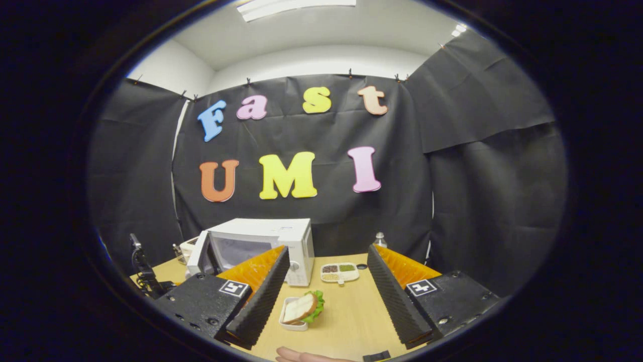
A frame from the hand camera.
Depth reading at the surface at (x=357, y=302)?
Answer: About 0.371 meters
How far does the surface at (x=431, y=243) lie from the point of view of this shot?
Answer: About 0.776 meters
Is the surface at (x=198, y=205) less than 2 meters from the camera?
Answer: Yes
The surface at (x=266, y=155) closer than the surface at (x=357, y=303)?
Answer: No
